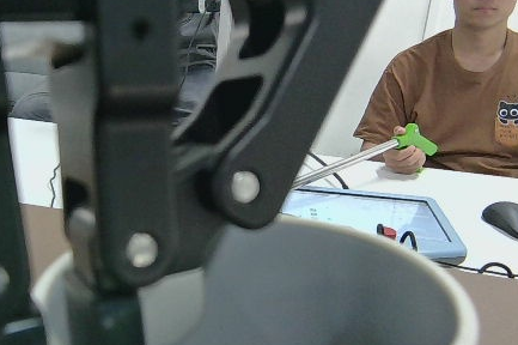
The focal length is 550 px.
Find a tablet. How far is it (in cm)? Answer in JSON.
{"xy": [378, 215], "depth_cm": 95.1}
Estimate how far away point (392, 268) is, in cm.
13.6
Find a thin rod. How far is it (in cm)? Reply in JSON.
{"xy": [366, 155], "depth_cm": 113.2}
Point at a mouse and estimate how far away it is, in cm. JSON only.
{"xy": [512, 221], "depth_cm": 97.3}
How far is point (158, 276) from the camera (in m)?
0.094
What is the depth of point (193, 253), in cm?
9.9
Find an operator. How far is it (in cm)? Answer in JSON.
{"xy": [479, 101], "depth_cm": 142.3}
